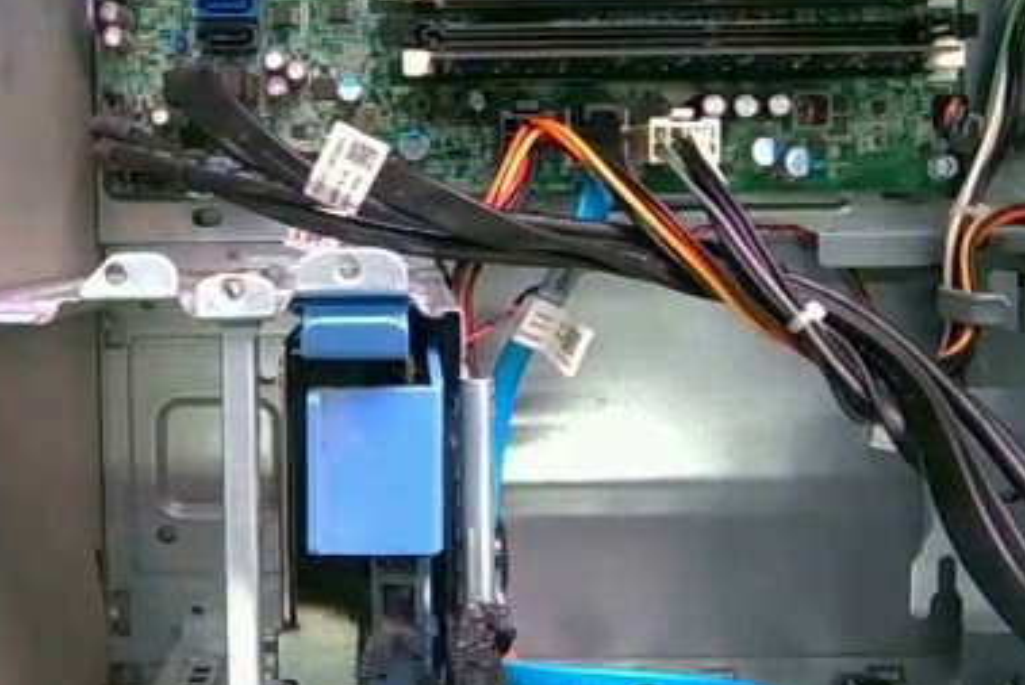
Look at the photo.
The blue block at pixel (374, 437) is approximately 2.1 cm in width.
Along the camera's viewing axis, the blue block at pixel (374, 437) is 16.5 cm out.
